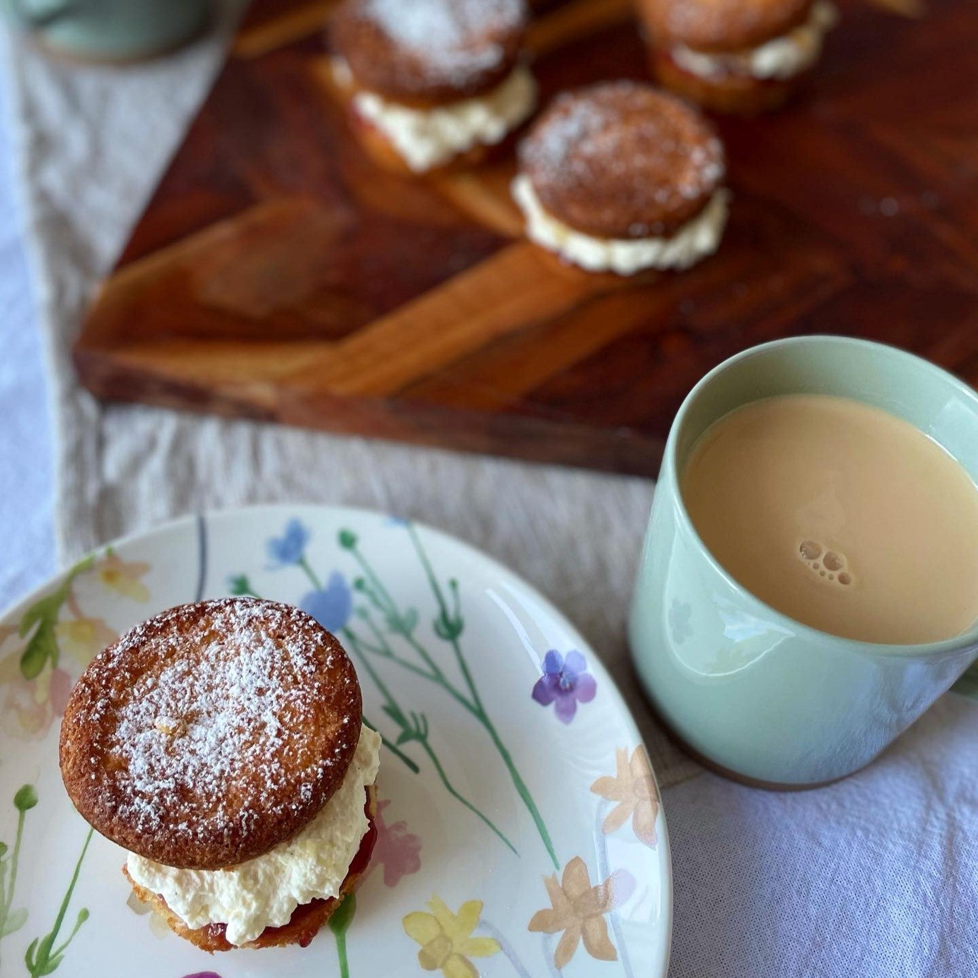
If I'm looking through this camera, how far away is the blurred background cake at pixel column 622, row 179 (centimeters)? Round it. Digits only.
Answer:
46
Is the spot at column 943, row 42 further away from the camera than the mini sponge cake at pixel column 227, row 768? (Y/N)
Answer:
Y
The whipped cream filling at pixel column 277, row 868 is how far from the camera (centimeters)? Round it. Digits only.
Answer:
34
